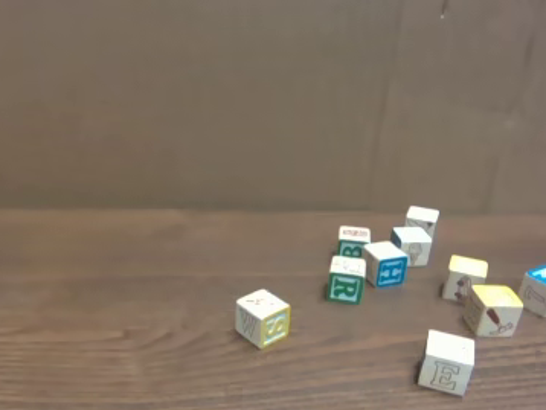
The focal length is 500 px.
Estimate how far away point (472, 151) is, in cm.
58.4
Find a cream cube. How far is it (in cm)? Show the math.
Location: (467, 269)
Endpoints: (459, 301), (471, 260)
Span in pixels = √((471 - 459)² + (301 - 260)²) = 43 px
Real span ≈ 3.8 cm
Distance from the camera = focal length · real span / span in pixels = 500 · 3.8 / 43 = 44.2 cm
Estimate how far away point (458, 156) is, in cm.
58.7
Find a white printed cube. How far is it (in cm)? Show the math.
Location: (450, 349)
Endpoints: (441, 391), (454, 336)
Span in pixels = √((454 - 441)² + (391 - 336)²) = 57 px
Real span ≈ 3.9 cm
Distance from the camera = focal length · real span / span in pixels = 500 · 3.9 / 57 = 34.2 cm
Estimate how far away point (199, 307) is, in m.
0.44
